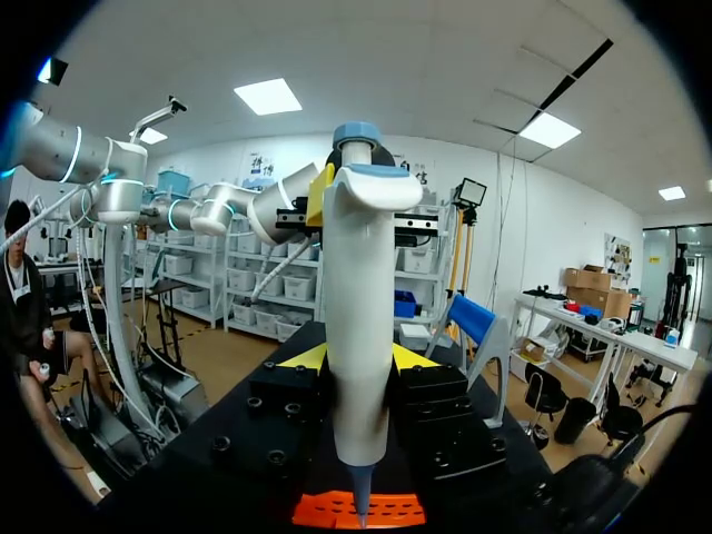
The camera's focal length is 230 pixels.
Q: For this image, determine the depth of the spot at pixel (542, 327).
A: 252 centimetres, roughly.
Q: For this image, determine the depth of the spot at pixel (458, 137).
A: 243 centimetres, roughly.
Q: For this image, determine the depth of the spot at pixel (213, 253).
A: 233 centimetres, roughly.
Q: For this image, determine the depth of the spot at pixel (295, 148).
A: 280 centimetres, roughly.
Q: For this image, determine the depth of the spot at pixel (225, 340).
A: 214 centimetres, roughly.
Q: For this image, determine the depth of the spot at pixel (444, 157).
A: 261 centimetres, roughly.
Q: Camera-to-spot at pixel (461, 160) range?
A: 259 centimetres or so.
